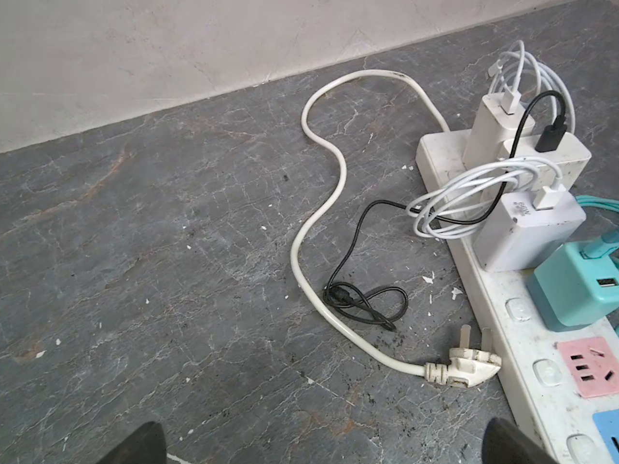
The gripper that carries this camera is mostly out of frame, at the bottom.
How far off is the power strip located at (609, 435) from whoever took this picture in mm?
Around 194 mm.
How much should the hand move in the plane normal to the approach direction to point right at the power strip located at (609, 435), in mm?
Right by 171 mm, then down by 87 mm.
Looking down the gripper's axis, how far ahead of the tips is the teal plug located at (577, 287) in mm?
Around 108 mm.
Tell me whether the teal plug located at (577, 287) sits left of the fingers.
Nope.
